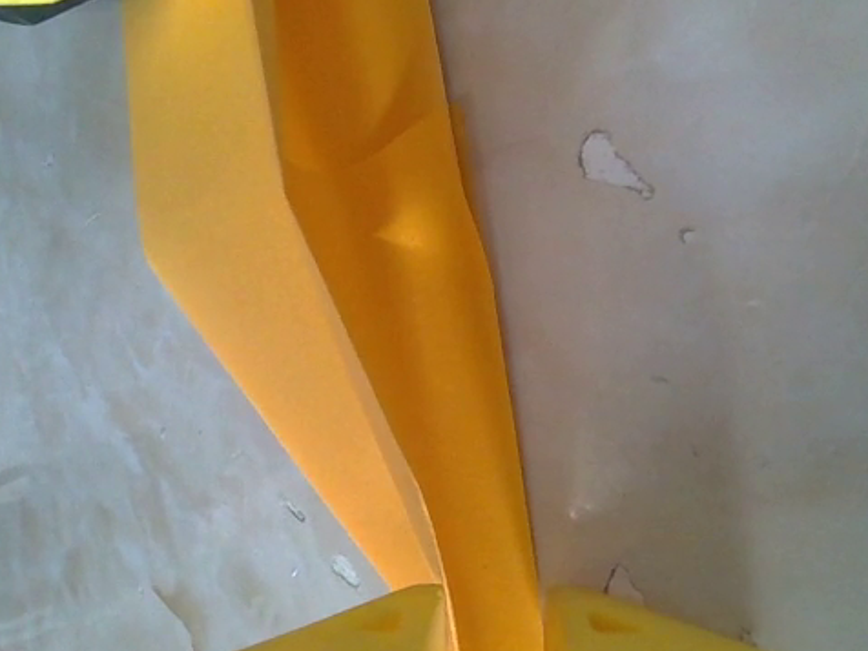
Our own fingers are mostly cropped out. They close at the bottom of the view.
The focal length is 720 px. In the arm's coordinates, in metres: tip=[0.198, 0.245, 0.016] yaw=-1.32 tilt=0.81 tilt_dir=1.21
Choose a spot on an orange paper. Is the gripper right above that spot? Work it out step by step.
Orange paper: pixel (367, 234)
Where the gripper would land: (512, 615)
Offset right in the picture ≈ -0.028 m
Offset up in the picture ≈ 0.054 m
Picture right, in the arm's axes = (cos(yaw), sin(yaw)) = (cos(-1.32), sin(-1.32)) = (0.248, -0.969)
Picture up, in the arm's axes = (-sin(yaw), cos(yaw)) = (0.969, 0.248)
Move = offset right × picture right + offset up × picture up = -0.028 × (0.248, -0.969) + 0.054 × (0.969, 0.248) = (0.045, 0.041) m
New position = tip + move = (0.198, 0.245) + (0.045, 0.041) = (0.243, 0.286) m
Length of the move = √(0.045² + 0.041²) = 0.061 m
Lined up (within 0.02 m)? 0.061 ≥ 0.02, so no
